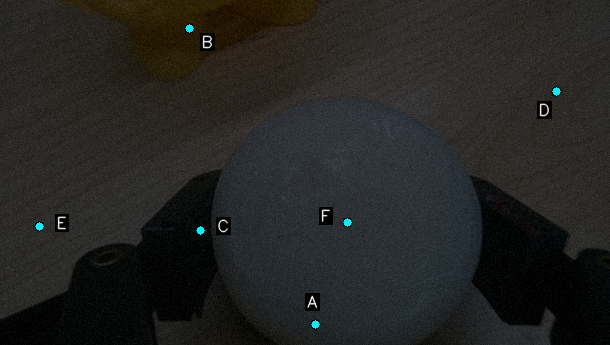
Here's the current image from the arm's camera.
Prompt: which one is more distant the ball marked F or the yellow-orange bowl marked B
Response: yellow-orange bowl

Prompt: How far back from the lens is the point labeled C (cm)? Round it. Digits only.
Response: 7

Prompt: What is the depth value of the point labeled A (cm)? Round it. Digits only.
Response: 6

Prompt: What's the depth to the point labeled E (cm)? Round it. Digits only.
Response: 11

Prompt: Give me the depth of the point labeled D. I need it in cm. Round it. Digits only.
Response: 13

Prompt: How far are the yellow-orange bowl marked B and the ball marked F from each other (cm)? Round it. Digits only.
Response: 11

